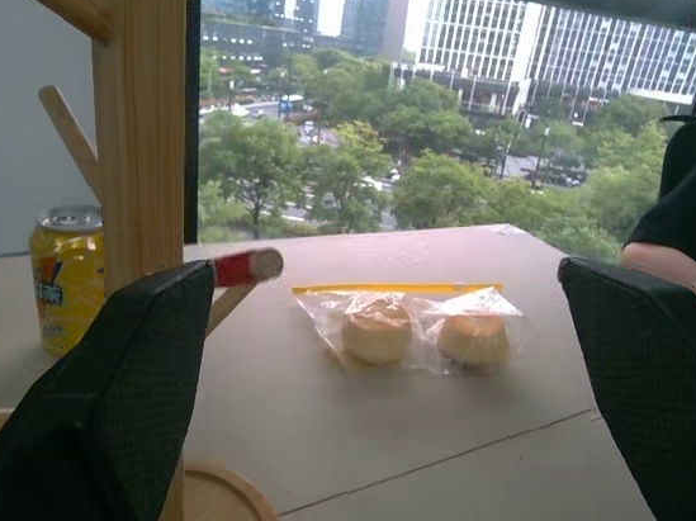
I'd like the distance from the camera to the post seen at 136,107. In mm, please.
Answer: 149 millimeters
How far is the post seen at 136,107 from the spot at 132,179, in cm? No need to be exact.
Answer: 2 centimeters
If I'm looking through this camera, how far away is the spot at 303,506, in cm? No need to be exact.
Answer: 30 centimeters
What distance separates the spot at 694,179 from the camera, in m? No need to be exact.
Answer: 0.82 meters
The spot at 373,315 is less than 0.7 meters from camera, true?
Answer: yep
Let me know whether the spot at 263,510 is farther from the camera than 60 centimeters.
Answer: nope
